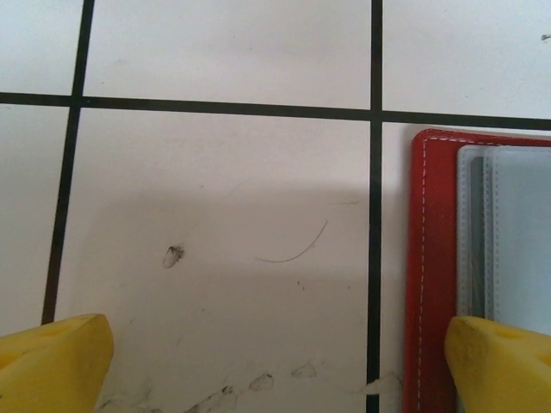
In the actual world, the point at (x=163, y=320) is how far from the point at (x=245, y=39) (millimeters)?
96 mm

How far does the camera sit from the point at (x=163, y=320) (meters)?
0.103 m

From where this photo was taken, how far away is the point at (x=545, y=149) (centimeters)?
10.0 cm

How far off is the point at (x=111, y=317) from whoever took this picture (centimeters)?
10.3 cm

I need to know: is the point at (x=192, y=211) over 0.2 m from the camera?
No

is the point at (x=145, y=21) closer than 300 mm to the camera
Yes

